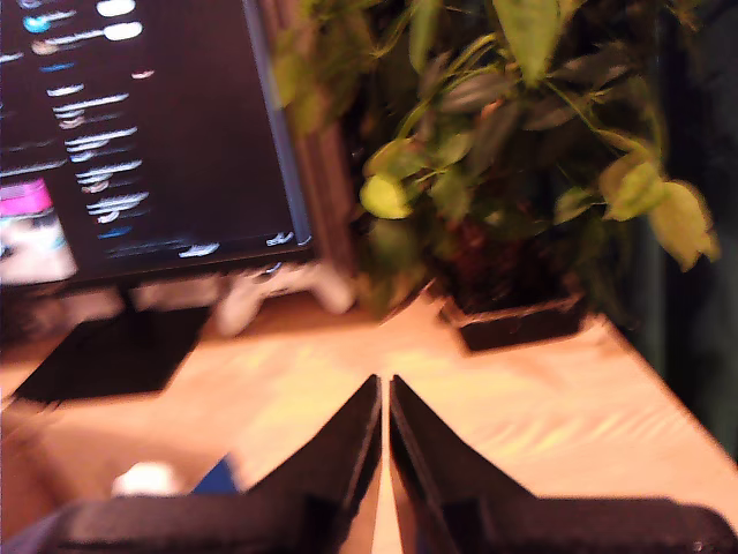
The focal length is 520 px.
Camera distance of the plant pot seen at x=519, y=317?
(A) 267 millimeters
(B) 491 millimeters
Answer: B
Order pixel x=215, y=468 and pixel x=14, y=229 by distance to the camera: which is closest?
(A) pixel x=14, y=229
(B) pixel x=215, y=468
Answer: B
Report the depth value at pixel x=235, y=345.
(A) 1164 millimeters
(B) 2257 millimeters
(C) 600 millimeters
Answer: C
